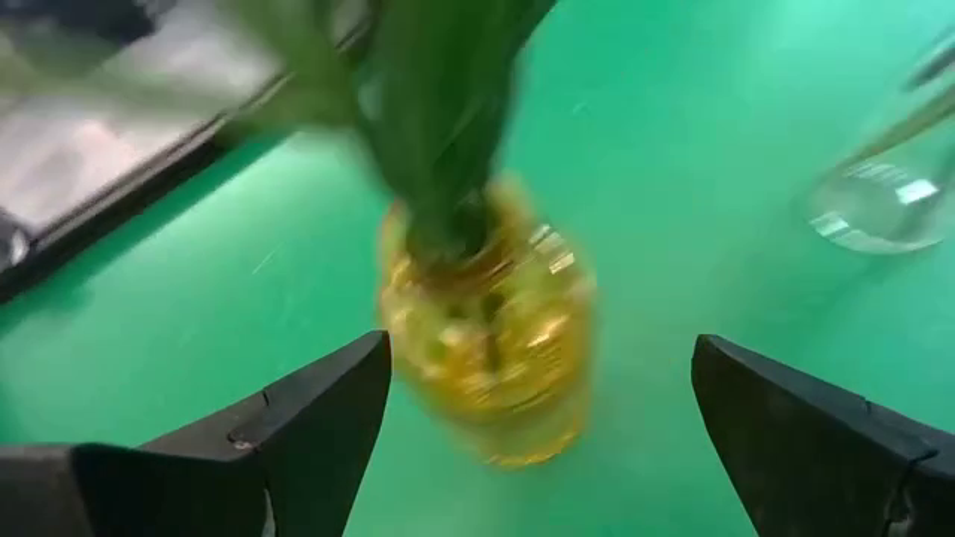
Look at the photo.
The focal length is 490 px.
Prompt: Tell me the sideways distance I'd have to cover to line up with the yellow vase at x=485, y=336.
Response: Left by 0.9 centimeters.

Prompt: how far till the fingertips are even with the yellow vase at x=485, y=336
Response: 1.8 centimeters.

